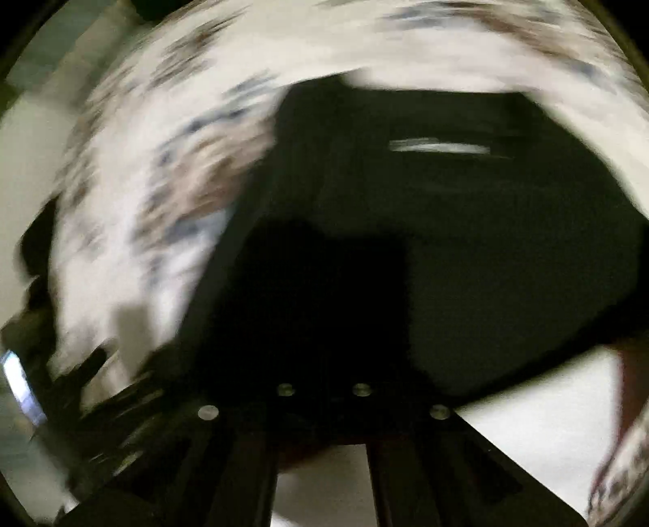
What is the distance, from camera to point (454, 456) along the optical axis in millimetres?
49

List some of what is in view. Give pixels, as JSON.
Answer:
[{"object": "black knit sweater", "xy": [467, 251]}]

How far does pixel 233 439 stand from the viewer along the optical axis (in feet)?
0.194

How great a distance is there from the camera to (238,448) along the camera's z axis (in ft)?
0.183

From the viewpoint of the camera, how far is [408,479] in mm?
45
